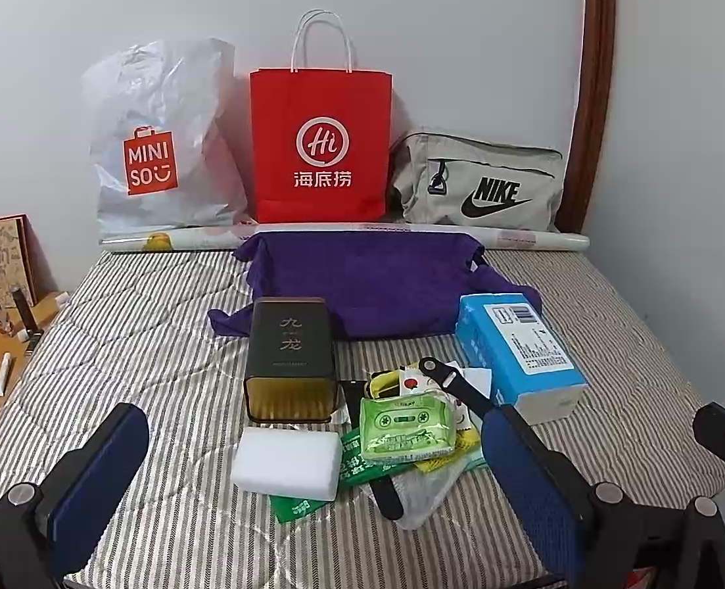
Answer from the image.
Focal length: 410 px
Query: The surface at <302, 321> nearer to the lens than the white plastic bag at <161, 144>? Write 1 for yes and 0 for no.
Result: 1
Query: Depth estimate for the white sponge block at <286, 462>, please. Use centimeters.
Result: About 28.3 cm
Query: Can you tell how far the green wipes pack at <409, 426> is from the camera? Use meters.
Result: About 0.302 m
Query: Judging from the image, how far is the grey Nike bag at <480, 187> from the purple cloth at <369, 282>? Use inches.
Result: About 11.2 in
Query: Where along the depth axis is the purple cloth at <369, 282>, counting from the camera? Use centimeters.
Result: About 56.3 cm
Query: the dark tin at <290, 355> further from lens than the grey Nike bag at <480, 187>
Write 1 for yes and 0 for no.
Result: 0
